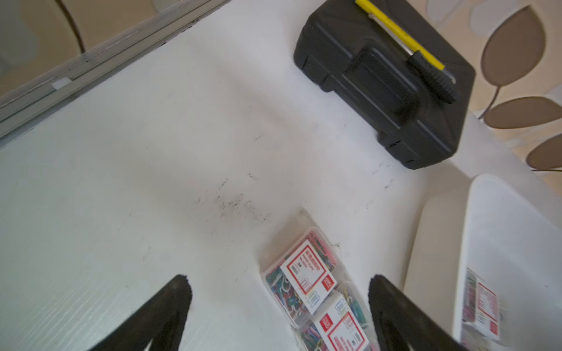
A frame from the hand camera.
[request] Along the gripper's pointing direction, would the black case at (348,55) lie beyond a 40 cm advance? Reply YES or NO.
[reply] NO
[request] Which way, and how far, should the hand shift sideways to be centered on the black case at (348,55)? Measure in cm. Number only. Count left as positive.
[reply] -7.7
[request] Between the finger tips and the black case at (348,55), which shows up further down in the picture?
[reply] the finger tips
